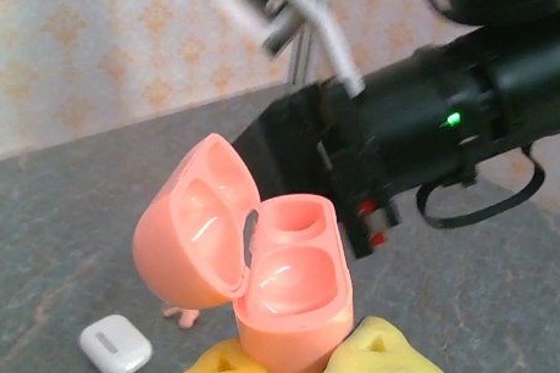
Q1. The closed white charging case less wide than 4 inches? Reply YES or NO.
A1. YES

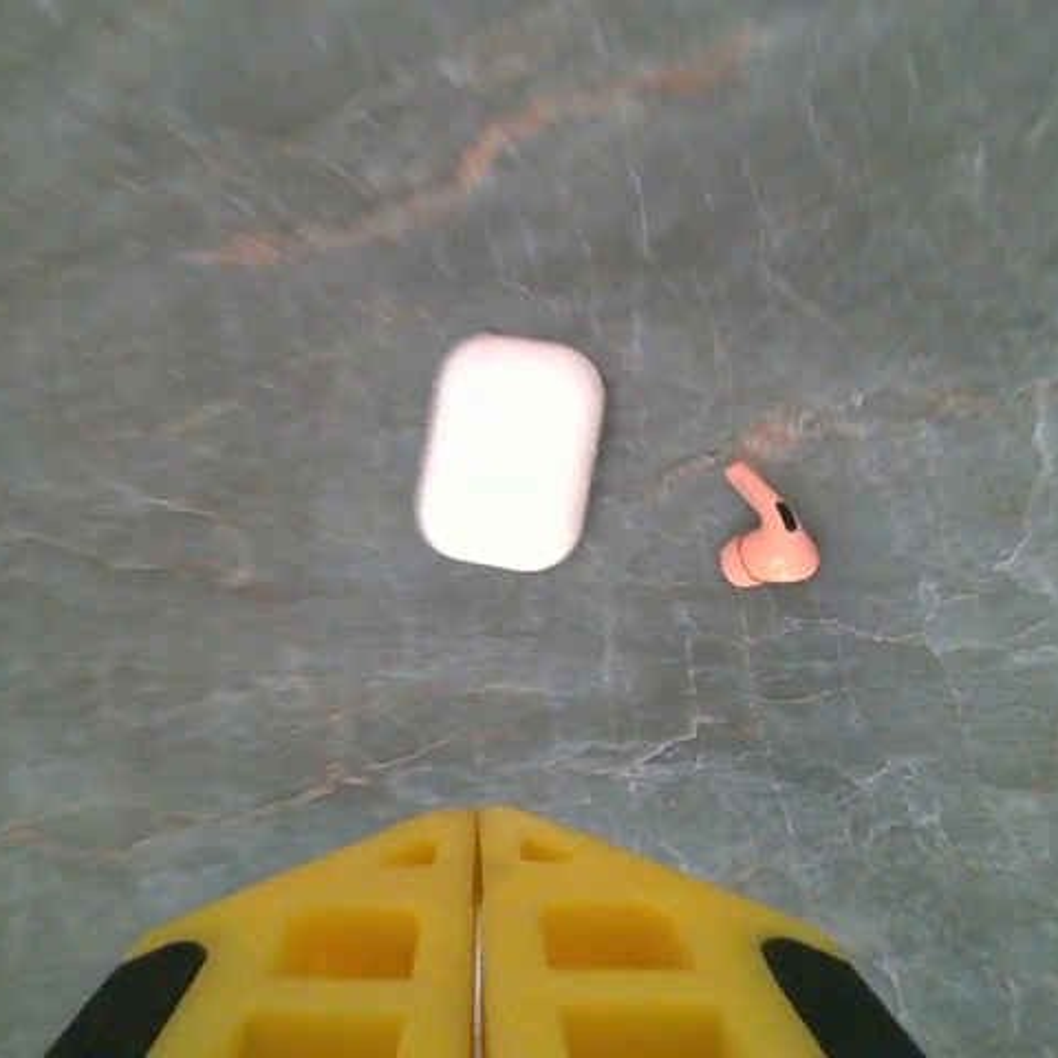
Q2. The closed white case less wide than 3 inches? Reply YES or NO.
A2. YES

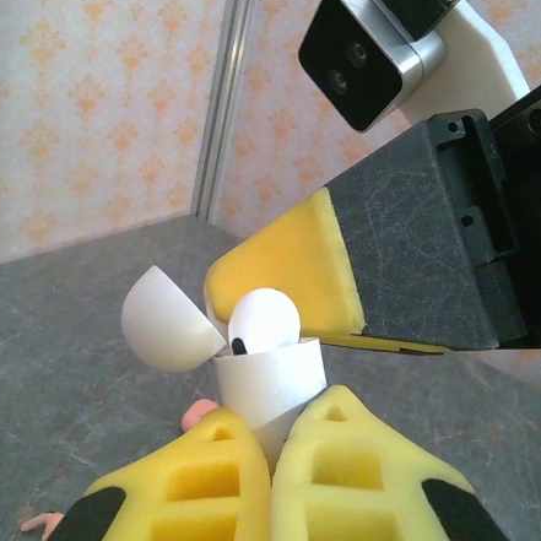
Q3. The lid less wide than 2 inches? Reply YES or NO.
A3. YES

